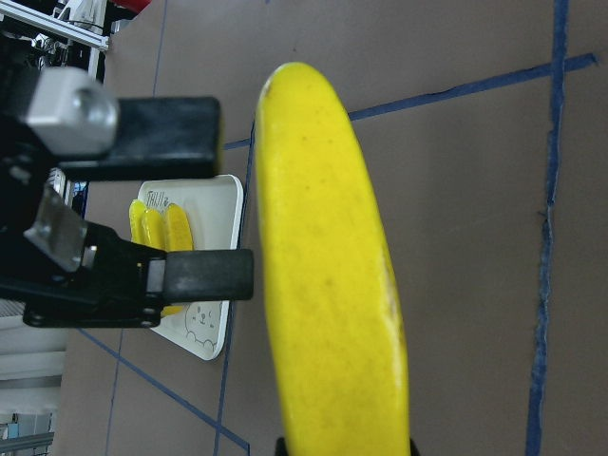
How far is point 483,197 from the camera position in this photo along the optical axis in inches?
14.00

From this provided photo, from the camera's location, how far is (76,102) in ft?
0.506

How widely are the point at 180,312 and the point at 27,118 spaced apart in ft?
1.990

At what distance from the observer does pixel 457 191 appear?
37.3 centimetres

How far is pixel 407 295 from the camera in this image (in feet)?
1.304

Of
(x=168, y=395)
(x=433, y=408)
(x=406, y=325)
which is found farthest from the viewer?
(x=168, y=395)

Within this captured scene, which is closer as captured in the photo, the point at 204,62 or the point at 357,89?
the point at 357,89

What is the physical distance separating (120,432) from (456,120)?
2.718ft

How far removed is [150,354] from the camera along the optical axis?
0.785 m

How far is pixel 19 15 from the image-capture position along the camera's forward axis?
110.0 cm

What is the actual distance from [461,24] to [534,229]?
19.7cm

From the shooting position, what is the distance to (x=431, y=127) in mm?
401

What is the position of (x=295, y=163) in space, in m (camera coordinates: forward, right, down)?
(0.127, -0.003, -0.018)

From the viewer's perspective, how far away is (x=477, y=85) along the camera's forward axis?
1.220 feet

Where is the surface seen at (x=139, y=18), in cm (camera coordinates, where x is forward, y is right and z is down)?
(108.2, -41.0, -51.3)

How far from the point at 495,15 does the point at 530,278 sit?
0.220m

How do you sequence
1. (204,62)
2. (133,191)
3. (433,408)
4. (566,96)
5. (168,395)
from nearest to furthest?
(566,96)
(433,408)
(168,395)
(204,62)
(133,191)

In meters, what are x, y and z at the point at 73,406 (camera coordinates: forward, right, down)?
(1.076, -0.569, 0.442)

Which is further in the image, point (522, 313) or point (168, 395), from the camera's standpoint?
point (168, 395)

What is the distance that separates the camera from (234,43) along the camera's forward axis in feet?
2.305

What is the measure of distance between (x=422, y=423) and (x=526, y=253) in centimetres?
16.6

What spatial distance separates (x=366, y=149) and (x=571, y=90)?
0.633 feet

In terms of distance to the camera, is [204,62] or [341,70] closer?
[341,70]
